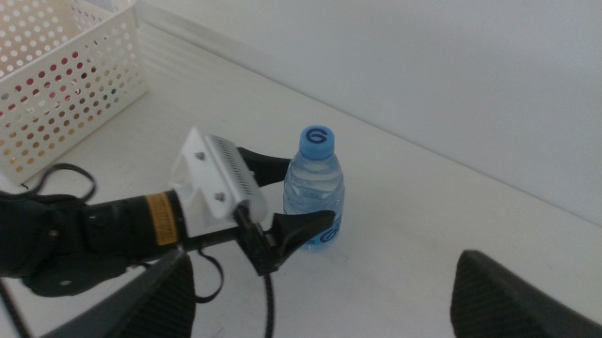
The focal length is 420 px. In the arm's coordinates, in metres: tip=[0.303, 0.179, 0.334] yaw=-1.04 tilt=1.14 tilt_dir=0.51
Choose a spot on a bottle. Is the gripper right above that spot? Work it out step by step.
Bottle: at (314, 186)
Where the gripper would land: below the image
Error right in the image ~ 0.013 m
Error up in the image ~ 0.212 m
Image right, in the arm's axes = (cos(yaw), sin(yaw)) = (cos(-1.04), sin(-1.04)) = (0.506, -0.862)
Image up, in the arm's axes = (-sin(yaw), cos(yaw)) = (0.862, 0.506)
Move = error right * image right + error up * image up = 0.013 * (0.506, -0.862) + 0.212 * (0.862, 0.506) = (0.189, 0.096) m
New position = tip + move = (0.303, 0.179) + (0.189, 0.096) = (0.492, 0.275) m
Distance to move = sqrt(0.189**2 + 0.096**2) = 0.212 m
Lined up (within 0.02 m)? 0.212 >= 0.02, so no
